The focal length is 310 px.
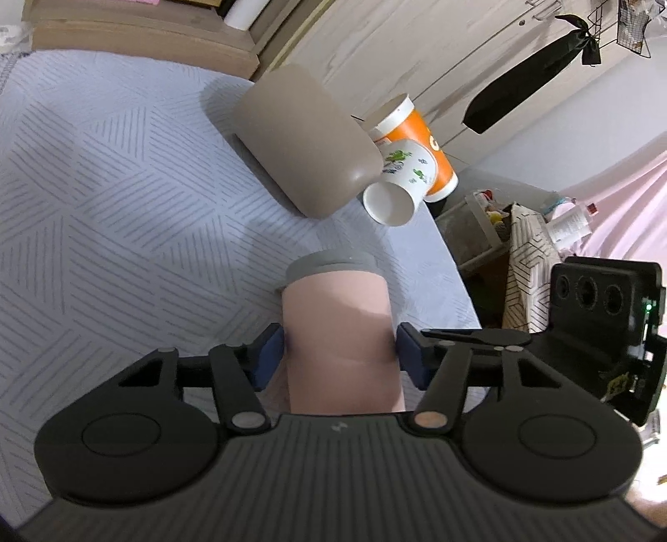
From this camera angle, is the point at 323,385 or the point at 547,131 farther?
the point at 547,131

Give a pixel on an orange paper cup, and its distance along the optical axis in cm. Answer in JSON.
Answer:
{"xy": [421, 138], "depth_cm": 34.6}

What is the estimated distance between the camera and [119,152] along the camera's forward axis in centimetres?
15.3

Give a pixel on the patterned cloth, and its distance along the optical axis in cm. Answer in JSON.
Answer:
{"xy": [125, 209], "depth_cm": 14.5}

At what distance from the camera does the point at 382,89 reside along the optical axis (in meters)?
0.654

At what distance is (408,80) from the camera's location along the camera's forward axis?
64.4 cm

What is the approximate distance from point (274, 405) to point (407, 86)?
74.1cm

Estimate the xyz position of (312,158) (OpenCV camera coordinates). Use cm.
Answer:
(-1.6, -6.4, 19.7)

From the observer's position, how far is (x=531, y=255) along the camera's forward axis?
2.062 ft

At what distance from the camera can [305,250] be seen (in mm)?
227

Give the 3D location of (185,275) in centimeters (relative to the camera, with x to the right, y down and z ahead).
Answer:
(-8.4, 1.1, 15.7)

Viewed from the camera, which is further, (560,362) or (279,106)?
(279,106)

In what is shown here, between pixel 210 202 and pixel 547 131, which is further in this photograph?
pixel 547 131

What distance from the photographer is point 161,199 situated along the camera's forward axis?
16.4 centimetres

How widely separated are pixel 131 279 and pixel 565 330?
26.6 cm

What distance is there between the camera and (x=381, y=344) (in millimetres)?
144

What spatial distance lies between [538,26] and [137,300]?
3.137ft

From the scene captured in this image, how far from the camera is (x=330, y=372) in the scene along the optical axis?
135 millimetres

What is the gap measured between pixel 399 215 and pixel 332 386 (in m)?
0.201
